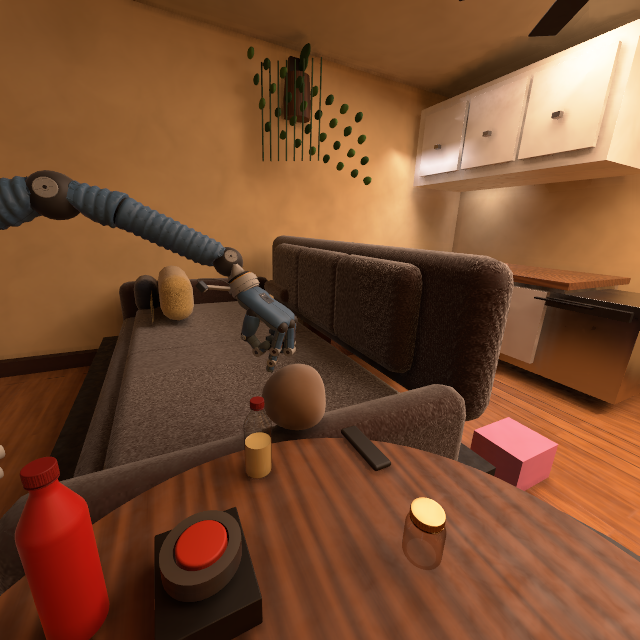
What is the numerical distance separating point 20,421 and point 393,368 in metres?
2.456

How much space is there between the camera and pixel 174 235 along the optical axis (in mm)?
793

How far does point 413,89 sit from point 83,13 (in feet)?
10.645

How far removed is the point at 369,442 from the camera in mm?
786

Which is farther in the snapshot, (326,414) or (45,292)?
(45,292)

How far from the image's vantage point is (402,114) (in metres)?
3.744

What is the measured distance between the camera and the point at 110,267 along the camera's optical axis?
2832mm

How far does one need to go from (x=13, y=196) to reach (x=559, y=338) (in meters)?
3.268

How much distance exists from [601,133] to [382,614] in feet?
10.618

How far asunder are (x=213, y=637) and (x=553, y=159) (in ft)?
11.349

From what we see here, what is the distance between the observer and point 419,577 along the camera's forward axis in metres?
0.497

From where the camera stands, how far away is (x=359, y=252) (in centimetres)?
181.3

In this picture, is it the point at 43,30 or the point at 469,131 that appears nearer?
the point at 43,30

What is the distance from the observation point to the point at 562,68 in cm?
241.8

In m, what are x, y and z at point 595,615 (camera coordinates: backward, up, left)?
(-0.455, -0.433, -0.404)

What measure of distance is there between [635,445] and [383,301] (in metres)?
2.082

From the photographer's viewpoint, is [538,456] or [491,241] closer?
[538,456]

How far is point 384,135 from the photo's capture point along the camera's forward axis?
12.176 feet

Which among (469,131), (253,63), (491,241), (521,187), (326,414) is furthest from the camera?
(491,241)

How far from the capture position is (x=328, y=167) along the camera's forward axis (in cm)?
350.5

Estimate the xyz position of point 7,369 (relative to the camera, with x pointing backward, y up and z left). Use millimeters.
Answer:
(-2622, -418, 2638)

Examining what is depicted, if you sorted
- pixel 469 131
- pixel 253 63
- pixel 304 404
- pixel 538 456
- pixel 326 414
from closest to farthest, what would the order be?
pixel 304 404 → pixel 326 414 → pixel 538 456 → pixel 253 63 → pixel 469 131

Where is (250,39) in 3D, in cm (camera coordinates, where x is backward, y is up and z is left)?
(-284.9, 257.3, 63.7)
